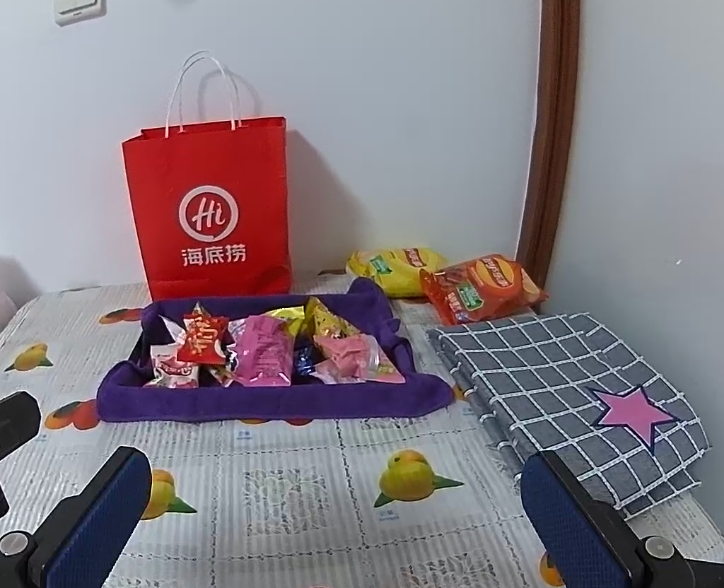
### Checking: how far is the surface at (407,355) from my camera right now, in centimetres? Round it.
51

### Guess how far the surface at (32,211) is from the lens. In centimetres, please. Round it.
61

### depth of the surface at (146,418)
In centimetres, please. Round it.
42

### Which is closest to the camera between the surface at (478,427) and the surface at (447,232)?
surface at (478,427)

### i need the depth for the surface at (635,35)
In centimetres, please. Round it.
48

